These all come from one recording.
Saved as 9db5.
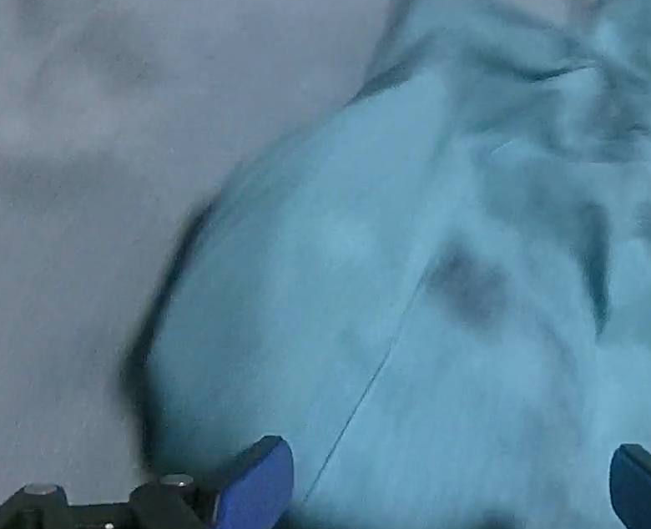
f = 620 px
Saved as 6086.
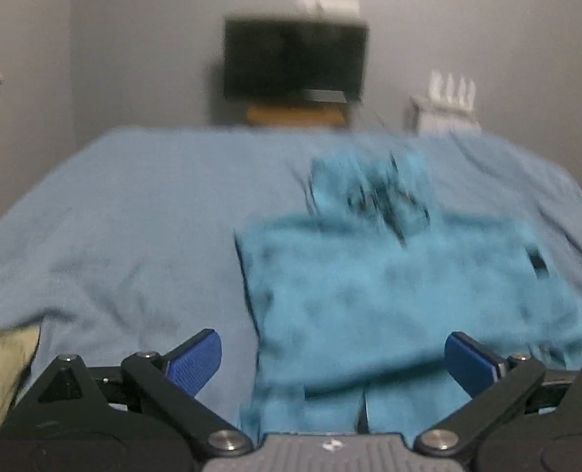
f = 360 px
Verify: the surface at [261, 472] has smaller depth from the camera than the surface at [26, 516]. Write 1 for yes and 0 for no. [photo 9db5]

0

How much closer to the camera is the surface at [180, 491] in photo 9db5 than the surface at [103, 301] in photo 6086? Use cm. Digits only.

38.1

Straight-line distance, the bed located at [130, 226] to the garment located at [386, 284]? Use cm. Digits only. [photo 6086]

51.1

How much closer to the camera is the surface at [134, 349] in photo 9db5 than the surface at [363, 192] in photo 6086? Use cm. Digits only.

56.8

